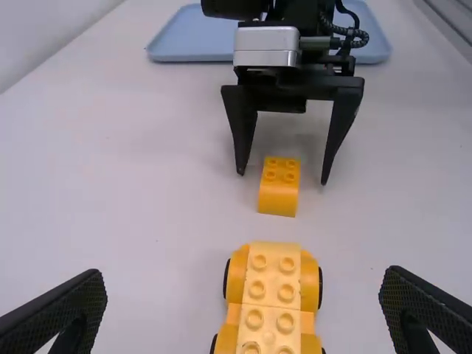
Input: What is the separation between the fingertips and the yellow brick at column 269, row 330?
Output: 6.9 cm
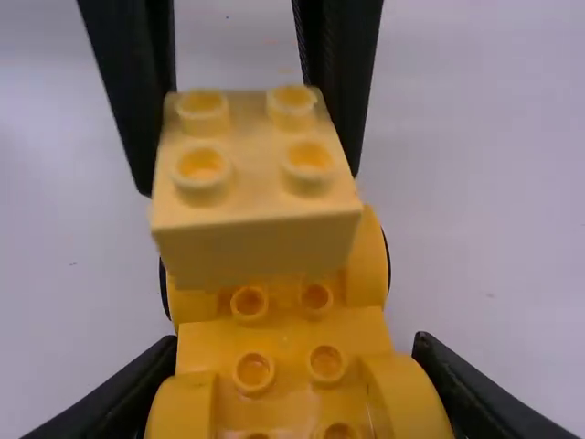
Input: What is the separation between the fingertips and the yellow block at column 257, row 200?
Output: 5.5 cm
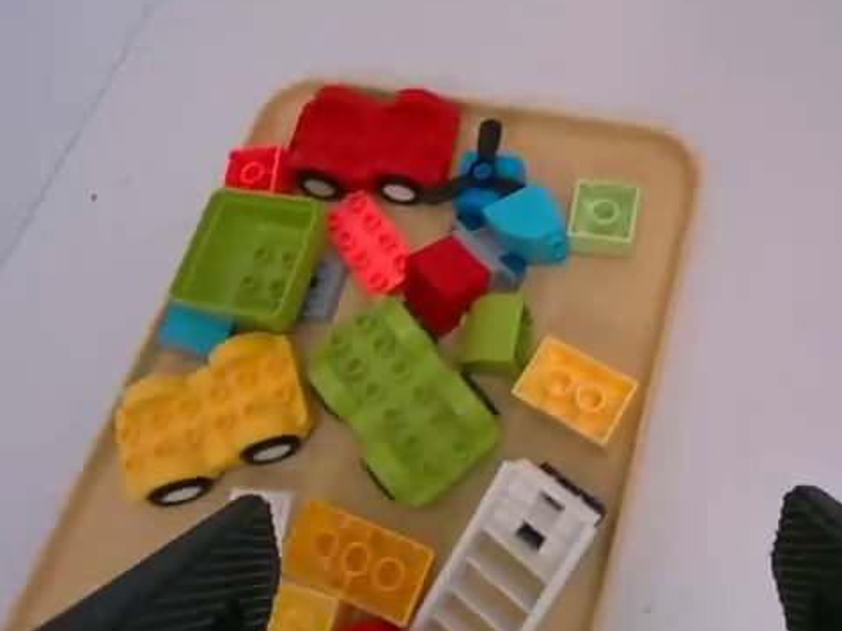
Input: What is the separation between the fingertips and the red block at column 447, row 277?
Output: 25.0 cm
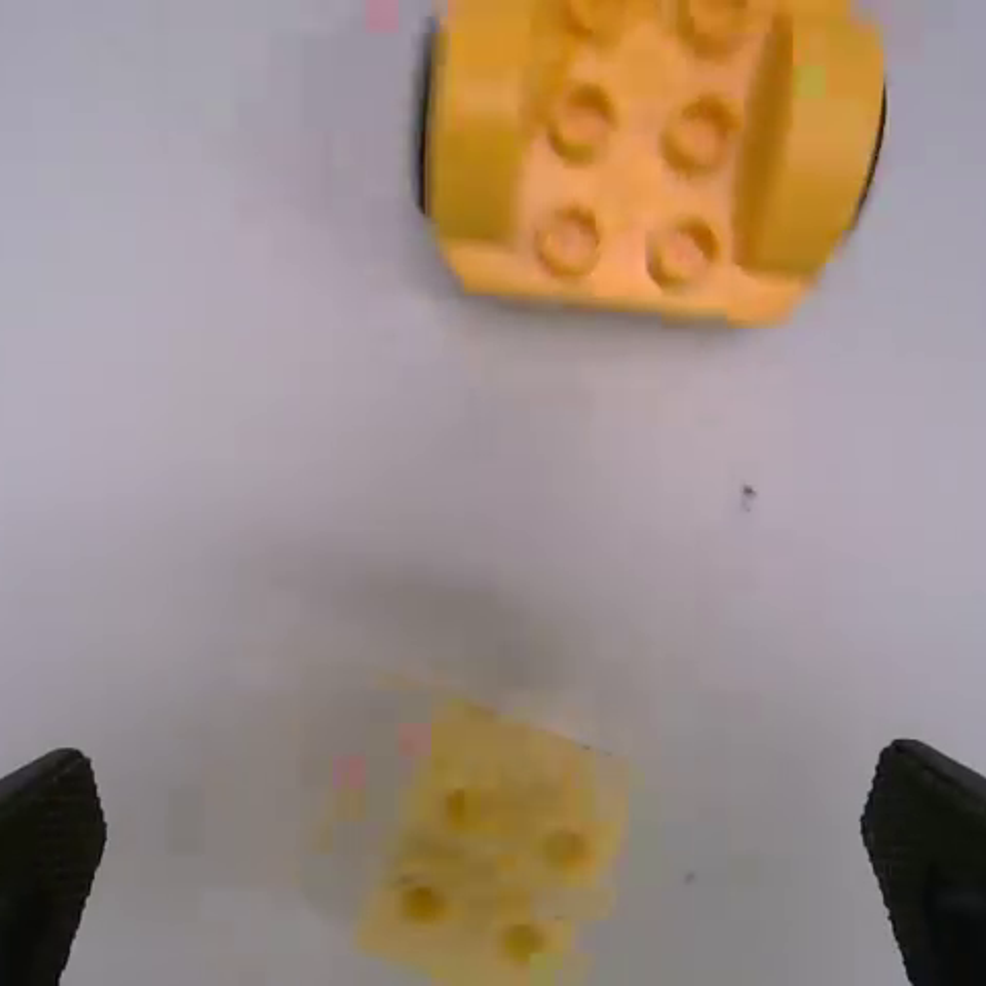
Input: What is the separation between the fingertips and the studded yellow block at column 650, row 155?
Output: 8.4 cm
